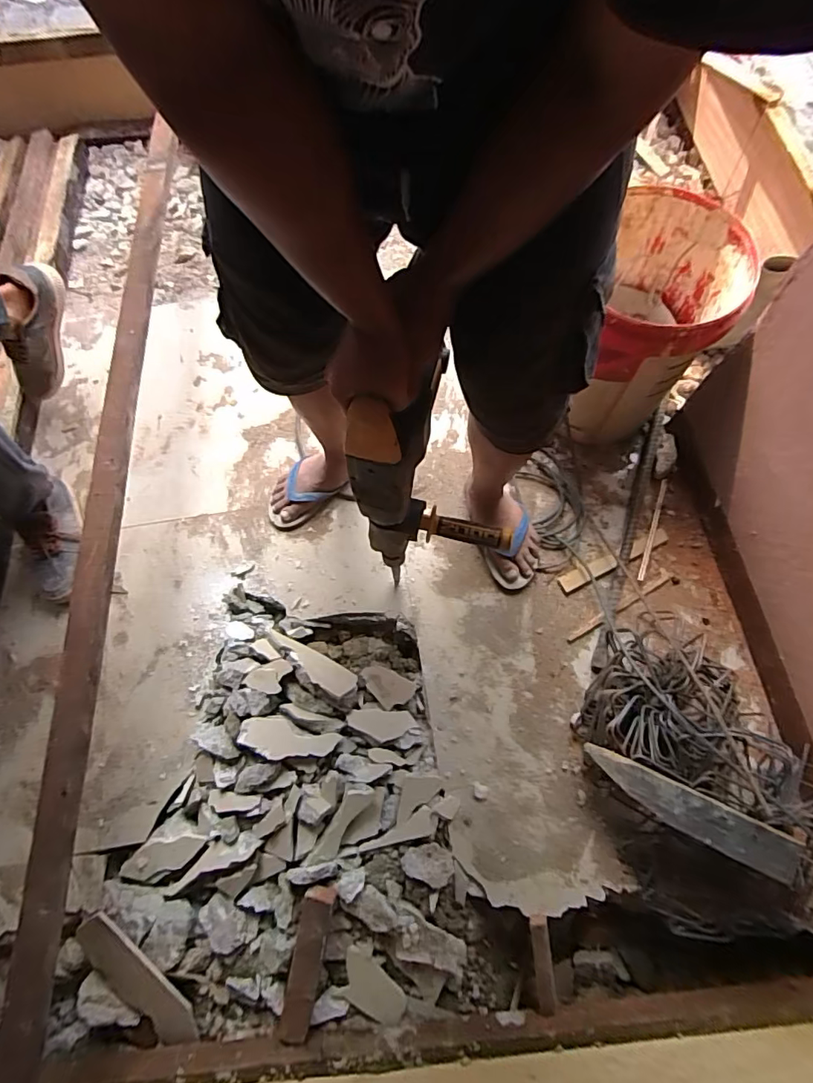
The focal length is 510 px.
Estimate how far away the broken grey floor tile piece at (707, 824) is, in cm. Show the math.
Edge pixels: (583, 751), (805, 856)
Physical size: about 36.5 cm
Size in pixels = sqrt((805 - 583)^2 + (856 - 751)^2) = 246 px
Distance = focal length * physical size / size in pixels = 510 * 36.5 / 246 = 75.7 cm
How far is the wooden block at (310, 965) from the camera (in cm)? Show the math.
Edge pixels: (322, 886), (291, 1045)
Physical size: about 25.7 cm
Size in pixels = sqrt((322 - 291)^2 + (1045 - 886)^2) = 162 px
Distance = focal length * physical size / size in pixels = 510 * 25.7 / 162 = 80.9 cm
